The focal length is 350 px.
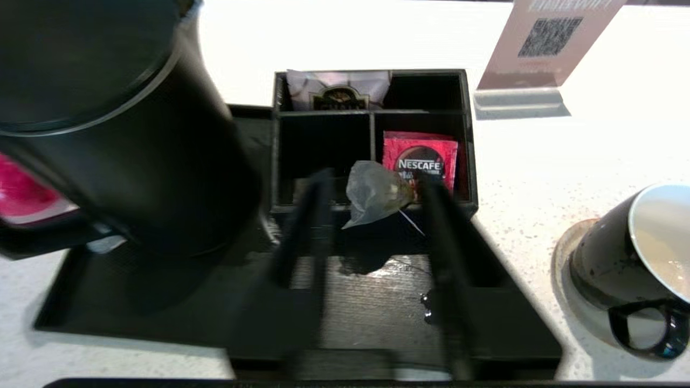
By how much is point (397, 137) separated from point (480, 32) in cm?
24.6

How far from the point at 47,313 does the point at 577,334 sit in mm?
454

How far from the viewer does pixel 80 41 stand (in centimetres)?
18.6

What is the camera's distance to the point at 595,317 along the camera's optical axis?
301mm

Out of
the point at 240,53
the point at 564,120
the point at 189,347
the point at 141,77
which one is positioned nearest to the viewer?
the point at 141,77

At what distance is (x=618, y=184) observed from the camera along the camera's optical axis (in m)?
0.355

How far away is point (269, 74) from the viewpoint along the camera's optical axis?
0.425 m

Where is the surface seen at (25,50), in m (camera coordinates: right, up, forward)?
(-0.167, 0.078, 0.183)

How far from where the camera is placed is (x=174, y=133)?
8.28 inches

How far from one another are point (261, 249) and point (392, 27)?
12.98 inches

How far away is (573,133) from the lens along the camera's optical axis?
1.252ft

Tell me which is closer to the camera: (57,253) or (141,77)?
(141,77)

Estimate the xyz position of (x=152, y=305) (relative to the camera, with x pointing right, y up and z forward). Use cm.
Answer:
(-17.0, -9.3, 31.1)

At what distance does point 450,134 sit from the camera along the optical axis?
0.316 metres

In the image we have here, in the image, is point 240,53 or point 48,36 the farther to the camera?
point 240,53

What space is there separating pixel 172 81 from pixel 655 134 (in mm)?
470

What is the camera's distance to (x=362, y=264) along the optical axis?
1.055 feet

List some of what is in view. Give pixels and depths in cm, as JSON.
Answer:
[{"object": "tray", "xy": [161, 324], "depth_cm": 30.4}, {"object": "tea bag", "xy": [374, 191], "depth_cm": 25.2}]
